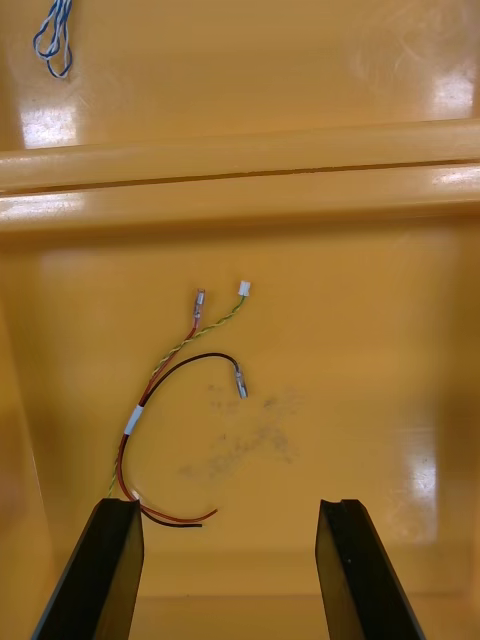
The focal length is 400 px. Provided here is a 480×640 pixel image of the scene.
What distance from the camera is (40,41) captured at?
0.204 metres

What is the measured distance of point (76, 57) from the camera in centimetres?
20.6

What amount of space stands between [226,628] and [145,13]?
0.379 metres

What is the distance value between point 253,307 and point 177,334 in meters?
0.049

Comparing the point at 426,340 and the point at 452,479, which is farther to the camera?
the point at 452,479

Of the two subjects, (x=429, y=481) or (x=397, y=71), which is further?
(x=429, y=481)

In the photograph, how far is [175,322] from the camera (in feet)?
0.783

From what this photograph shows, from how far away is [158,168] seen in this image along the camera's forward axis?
0.159 metres

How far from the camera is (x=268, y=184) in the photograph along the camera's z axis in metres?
0.158

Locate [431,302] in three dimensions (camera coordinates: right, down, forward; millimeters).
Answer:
(118, -10, 232)

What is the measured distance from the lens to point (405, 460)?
257 mm

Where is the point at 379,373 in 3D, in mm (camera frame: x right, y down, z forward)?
(91, 33, 243)

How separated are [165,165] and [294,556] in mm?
268

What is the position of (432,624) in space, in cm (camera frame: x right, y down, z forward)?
(13.6, 20.6, 26.4)

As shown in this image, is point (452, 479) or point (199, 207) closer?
point (199, 207)

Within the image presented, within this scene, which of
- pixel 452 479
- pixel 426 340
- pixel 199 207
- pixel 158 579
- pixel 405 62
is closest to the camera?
pixel 199 207

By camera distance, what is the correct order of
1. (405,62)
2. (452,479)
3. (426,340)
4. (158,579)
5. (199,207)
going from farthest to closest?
(158,579) → (452,479) → (426,340) → (405,62) → (199,207)

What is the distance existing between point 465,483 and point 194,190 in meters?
0.255

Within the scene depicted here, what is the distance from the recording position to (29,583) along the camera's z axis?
0.858ft

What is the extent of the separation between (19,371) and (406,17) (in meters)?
0.296

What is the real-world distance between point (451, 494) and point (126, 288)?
0.251 metres

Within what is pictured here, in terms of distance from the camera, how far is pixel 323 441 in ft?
0.835

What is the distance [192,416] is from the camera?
0.253m
